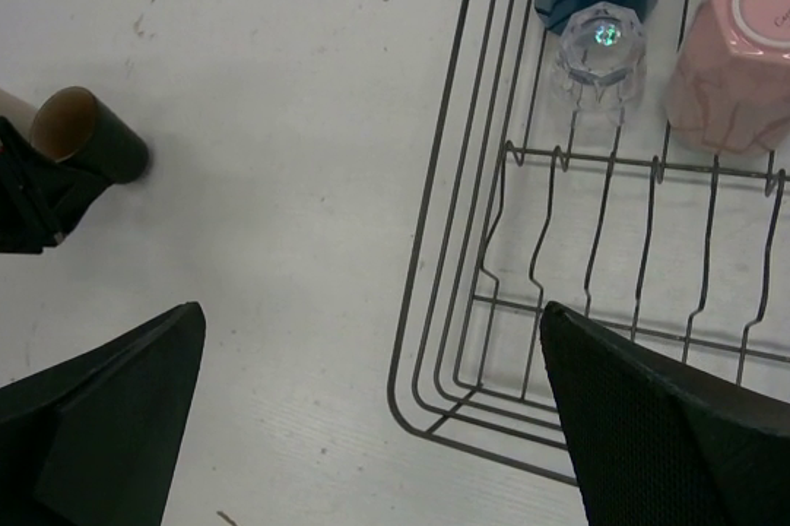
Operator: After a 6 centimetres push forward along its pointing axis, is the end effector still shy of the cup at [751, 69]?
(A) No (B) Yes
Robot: (B)
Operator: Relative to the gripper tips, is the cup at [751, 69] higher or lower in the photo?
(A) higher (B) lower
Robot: (A)
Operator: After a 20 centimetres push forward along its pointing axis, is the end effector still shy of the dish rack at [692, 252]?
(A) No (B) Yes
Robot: (A)
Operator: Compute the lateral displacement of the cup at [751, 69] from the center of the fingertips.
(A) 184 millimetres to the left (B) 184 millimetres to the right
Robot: (B)
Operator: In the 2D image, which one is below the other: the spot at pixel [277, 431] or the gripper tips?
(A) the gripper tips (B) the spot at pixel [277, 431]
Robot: (B)
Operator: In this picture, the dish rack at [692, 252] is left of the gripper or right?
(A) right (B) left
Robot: (A)
